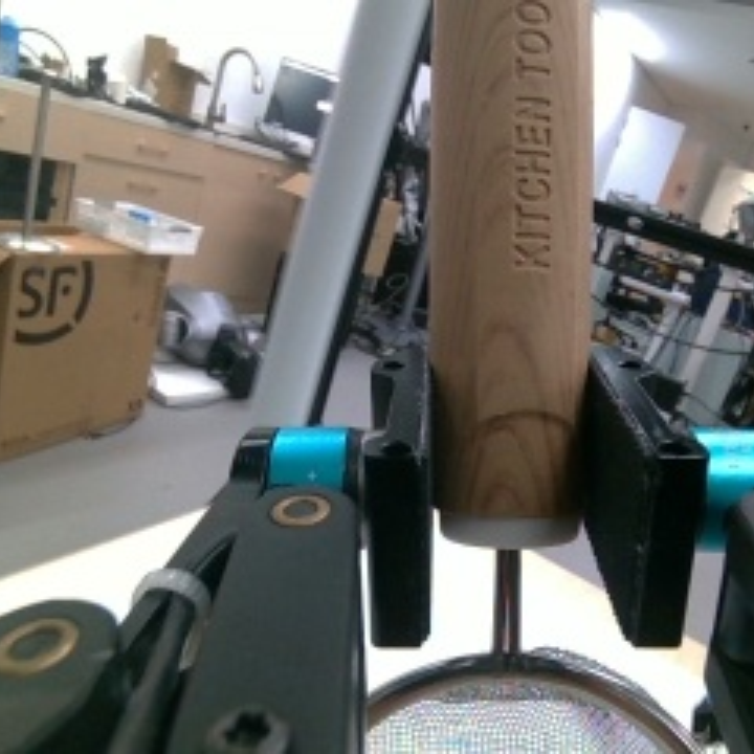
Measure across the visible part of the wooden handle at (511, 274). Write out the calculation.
Physical span: about 2.0 cm
Endpoints: (431, 273), (588, 275)
Span in the image = sqrt((588 - 431)^2 + (275 - 273)^2) = 157 px
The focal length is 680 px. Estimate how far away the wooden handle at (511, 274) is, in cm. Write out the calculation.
Depth = focal length * physical span / span in the image = 680 * 2.0 / 157 = 8.7 cm
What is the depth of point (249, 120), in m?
3.454
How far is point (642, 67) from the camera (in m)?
4.983
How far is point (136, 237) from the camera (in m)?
1.895
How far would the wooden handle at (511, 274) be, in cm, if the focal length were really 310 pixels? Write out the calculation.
Depth = focal length * physical span / span in the image = 310 * 2.0 / 157 = 3.9 cm
